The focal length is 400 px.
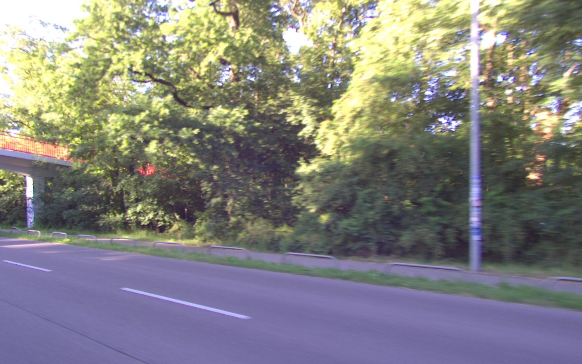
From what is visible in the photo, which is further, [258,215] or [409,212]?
[258,215]

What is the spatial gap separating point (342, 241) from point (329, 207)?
1.35 m

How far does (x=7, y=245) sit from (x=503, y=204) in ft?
56.0

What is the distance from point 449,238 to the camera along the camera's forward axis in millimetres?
11942

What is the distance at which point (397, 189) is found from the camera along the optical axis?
1211 cm

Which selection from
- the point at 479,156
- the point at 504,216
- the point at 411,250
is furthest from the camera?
the point at 411,250

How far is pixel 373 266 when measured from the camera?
10.4 metres

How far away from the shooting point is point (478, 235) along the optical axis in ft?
33.2

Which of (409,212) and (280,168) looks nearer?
(409,212)

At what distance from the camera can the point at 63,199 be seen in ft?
73.7

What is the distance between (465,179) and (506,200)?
137cm

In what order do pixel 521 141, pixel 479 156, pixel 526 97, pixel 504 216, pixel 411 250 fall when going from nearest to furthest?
pixel 479 156, pixel 504 216, pixel 411 250, pixel 521 141, pixel 526 97

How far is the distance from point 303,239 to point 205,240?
213 inches

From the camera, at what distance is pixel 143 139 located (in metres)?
13.7

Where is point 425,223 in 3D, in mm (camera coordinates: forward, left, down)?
(11772, -3774, 1155)

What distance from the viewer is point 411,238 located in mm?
11129

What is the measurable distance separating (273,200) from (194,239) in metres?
4.62

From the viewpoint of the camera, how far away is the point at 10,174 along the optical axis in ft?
107

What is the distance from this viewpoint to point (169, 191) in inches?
855

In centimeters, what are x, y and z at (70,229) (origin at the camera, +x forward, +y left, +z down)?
(2518, 1467, 307)

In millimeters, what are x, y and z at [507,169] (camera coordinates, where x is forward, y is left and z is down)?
(12251, -6196, -342)

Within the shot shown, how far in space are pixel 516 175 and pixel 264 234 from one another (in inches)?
325

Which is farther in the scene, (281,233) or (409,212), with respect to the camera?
(281,233)
